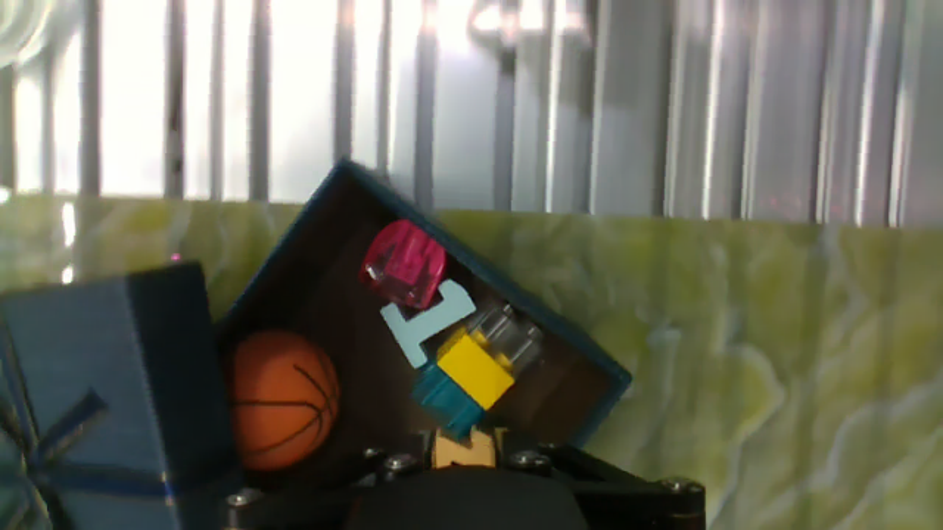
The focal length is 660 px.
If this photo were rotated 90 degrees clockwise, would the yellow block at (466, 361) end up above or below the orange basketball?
below
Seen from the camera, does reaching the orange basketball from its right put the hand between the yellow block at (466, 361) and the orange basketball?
yes
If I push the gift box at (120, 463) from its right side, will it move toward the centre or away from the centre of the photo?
away from the centre
